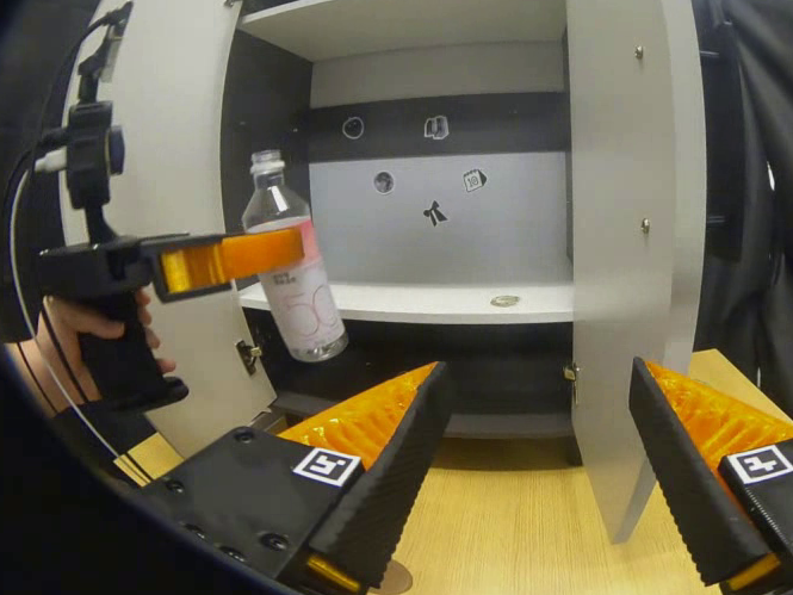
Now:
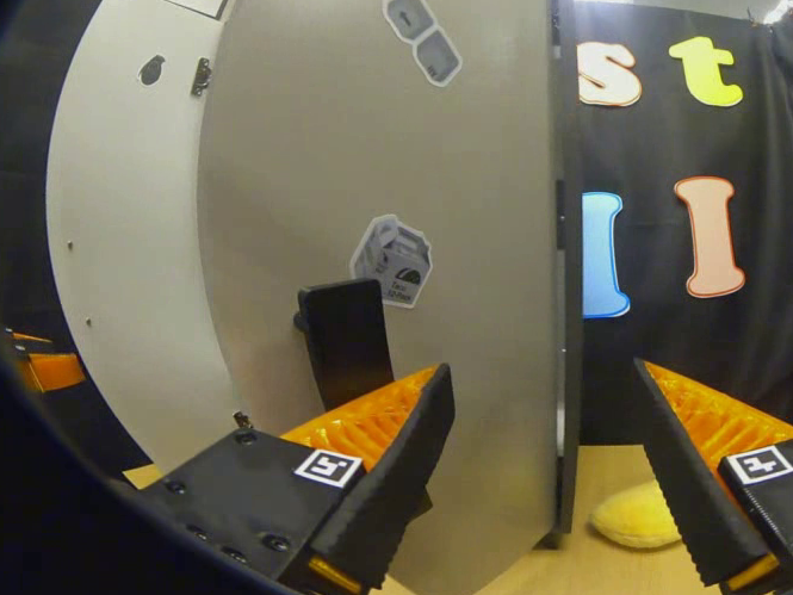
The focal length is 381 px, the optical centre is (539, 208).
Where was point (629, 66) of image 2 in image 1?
hidden
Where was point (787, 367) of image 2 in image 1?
[749, 285]
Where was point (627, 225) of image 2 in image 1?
hidden
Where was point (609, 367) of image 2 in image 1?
hidden
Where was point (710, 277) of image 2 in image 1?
hidden
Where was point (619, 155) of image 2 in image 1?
hidden
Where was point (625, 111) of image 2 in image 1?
hidden
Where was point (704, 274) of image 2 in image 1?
hidden
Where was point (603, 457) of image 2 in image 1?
hidden
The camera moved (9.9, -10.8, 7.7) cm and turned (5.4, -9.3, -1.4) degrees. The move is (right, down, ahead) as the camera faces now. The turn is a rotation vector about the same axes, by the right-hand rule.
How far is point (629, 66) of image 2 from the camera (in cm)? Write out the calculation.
Same point in image 1: hidden, so can't triangulate
Depth by eye ≈ 89.0 cm
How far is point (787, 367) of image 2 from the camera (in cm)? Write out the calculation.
Same point in image 1: (749, 285)
Lens distortion: too large to triangulate
Depth by eye ≈ 67.9 cm
